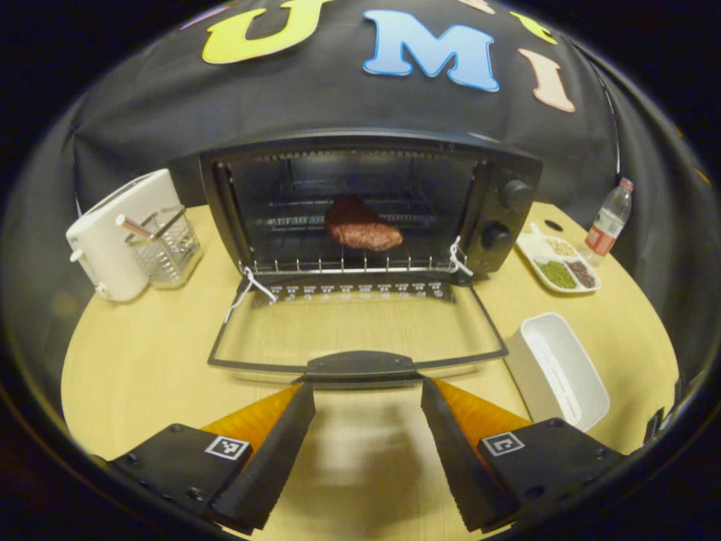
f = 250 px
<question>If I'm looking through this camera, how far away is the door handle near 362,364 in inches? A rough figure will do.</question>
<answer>7 in</answer>
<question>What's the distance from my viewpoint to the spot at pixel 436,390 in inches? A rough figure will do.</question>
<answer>5 in</answer>
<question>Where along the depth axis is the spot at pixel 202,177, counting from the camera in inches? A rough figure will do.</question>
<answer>7 in</answer>
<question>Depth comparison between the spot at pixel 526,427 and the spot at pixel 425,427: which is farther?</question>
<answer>the spot at pixel 425,427</answer>
